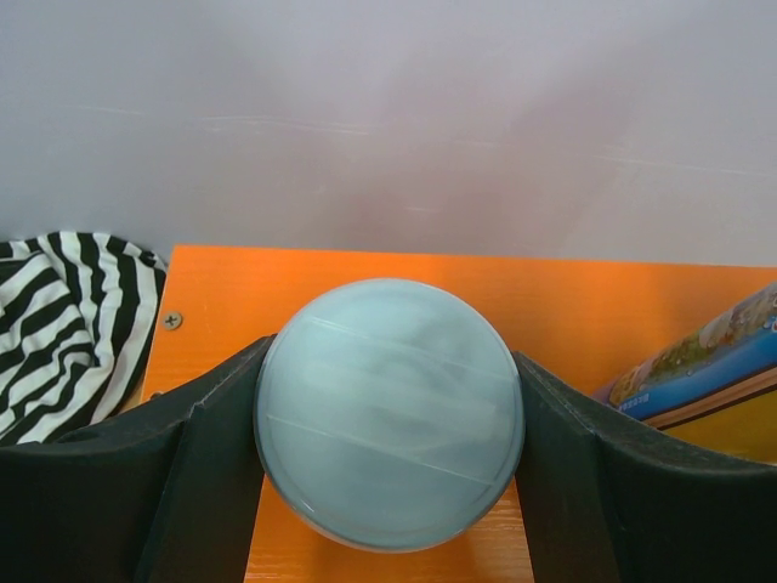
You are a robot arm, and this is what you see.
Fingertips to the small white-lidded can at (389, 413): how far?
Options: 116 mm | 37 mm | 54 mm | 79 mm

37 mm

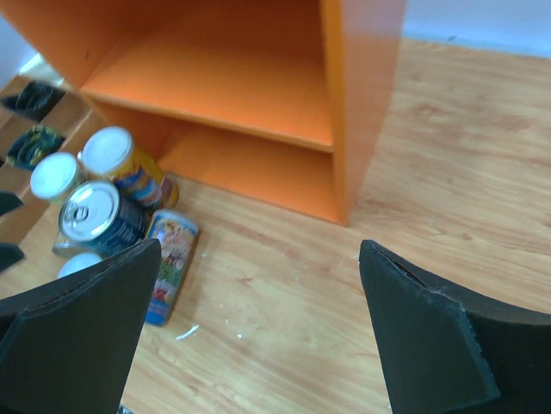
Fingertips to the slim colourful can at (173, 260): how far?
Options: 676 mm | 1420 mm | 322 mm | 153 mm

322 mm

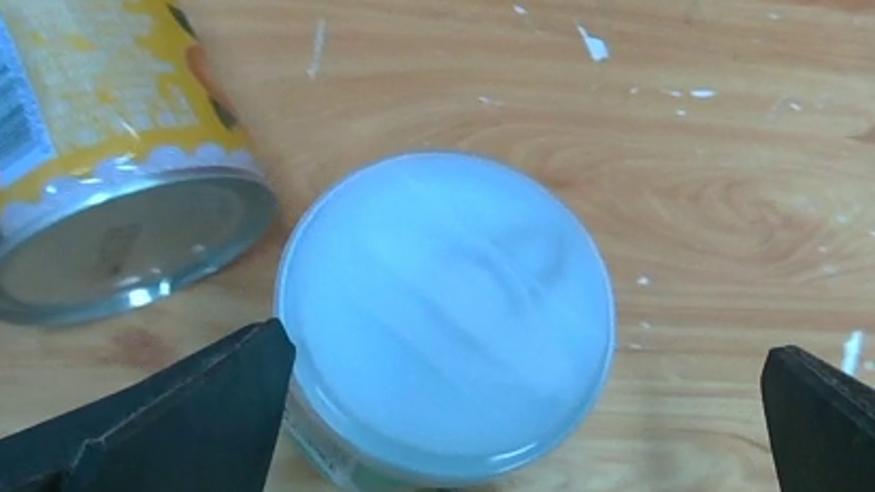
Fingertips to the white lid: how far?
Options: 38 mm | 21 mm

21 mm

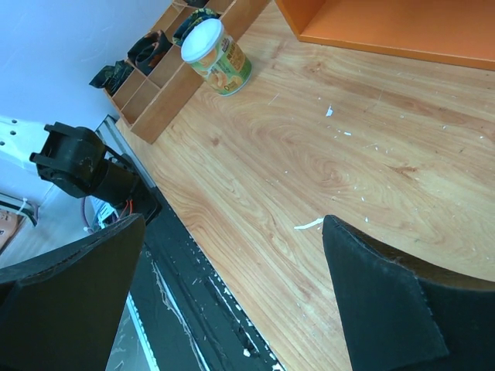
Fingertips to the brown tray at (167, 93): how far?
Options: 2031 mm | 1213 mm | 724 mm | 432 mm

432 mm

